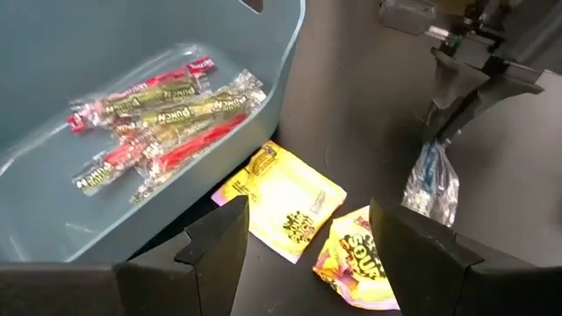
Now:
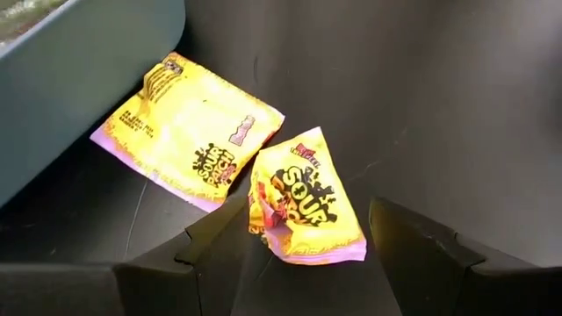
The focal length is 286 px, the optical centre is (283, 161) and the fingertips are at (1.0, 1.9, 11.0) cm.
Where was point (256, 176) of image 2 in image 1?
[329, 238]
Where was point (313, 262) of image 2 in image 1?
[369, 307]
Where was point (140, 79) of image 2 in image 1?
[247, 158]
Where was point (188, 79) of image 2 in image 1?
[280, 161]
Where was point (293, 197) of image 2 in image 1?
[355, 256]
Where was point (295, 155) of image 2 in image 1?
[357, 225]
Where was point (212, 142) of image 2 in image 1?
[298, 210]
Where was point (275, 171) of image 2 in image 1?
[343, 236]
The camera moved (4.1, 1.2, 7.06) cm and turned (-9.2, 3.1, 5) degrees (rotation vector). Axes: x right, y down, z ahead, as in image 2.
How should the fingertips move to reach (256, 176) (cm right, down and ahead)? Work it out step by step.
Same point in image 1: (329, 238)
Lens distortion: small
Without the rotation = (329, 238) rotated by (9.2, -3.1, -5) degrees = (316, 187)
Disparity in x = 316 - 256 = 60 px
Pixels from centre = 316 - 283 = 33 px
Depth = (focal length * move right - pixels from centre * move ahead) / disparity = (286 * 4.1 - 33 * 7.06) / 60 = (1172.6 - 232.98) / 60 = 939.62 / 60 = 15.7 cm
Right of the camera = (x - centre x) * depth / focal length = (256 - 283) * 15.7 / 286 = -1.5 cm
Down from the camera = (y - centre y) * depth / focal length = (176 - 161) * 15.7 / 286 = 0.8 cm
From the fingertips = (right, down, depth) - fingertips = (-1.5, 0.8, 15.7) - (1.0, 1.9, 11.0) = (-2.5, -1.1, 4.7) cm
Between the fingers? no
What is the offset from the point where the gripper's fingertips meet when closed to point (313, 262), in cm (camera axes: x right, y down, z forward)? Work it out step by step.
Same point in image 1: (369, 307)
Lens distortion: small
Without the rotation = (369, 307) rotated by (9.2, -3.1, -5) degrees = (357, 245)
Disparity in x = 357 - 313 = 44 px
Pixels from centre = 357 - 283 = 74 px
Depth = (focal length * move right - pixels from centre * move ahead) / disparity = (286 * 4.1 - 74 * 7.06) / 44 = (1172.6 - 522.44) / 44 = 650.16 / 44 = 14.8 cm
Right of the camera = (x - centre x) * depth / focal length = (313 - 283) * 14.8 / 286 = 1.6 cm
Down from the camera = (y - centre y) * depth / focal length = (262 - 161) * 14.8 / 286 = 5.2 cm
From the fingertips = (right, down, depth) - fingertips = (1.6, 5.2, 14.8) - (1.0, 1.9, 11.0) = (0.6, 3.3, 3.8) cm
Between the fingers? no
